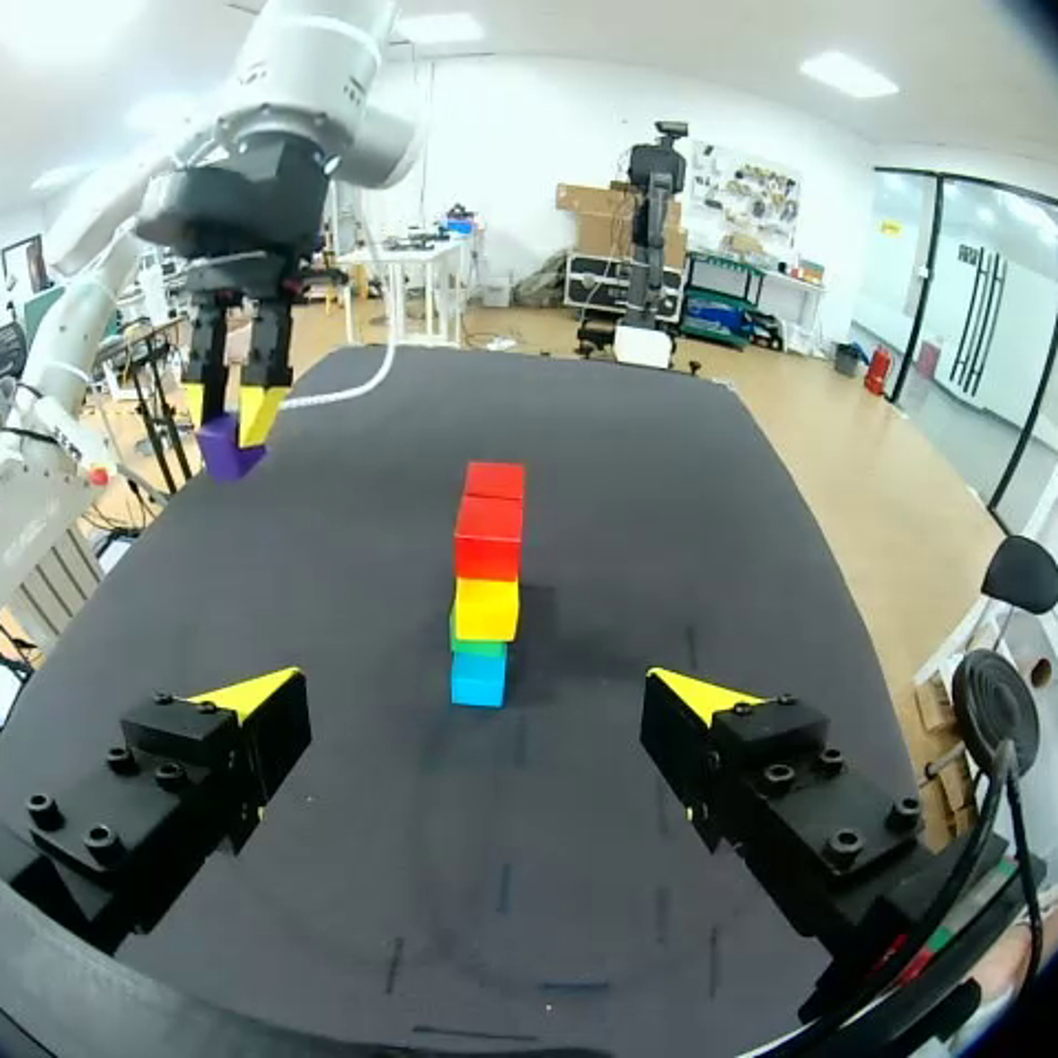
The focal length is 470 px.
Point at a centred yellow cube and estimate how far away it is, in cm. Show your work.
Position in the image: (486, 605)
Endpoints: (455, 609), (519, 609)
Size in the image = 519 − 455 = 64 px
True size ≈ 3.2 cm
Depth = focal length × true size ÷ size in the image = 470 × 3.2 ÷ 64 = 23.5 cm
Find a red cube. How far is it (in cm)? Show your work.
Position in the image: (490, 523)
Endpoints: (485, 577), (491, 498)
Size in the image = √((491 − 485)² + (577 − 498)²) = 79 px
True size ≈ 3.9 cm
Depth = focal length × true size ÷ size in the image = 470 × 3.9 ÷ 79 = 23.2 cm
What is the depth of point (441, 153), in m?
3.039
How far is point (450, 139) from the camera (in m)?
2.954
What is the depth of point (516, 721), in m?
0.258
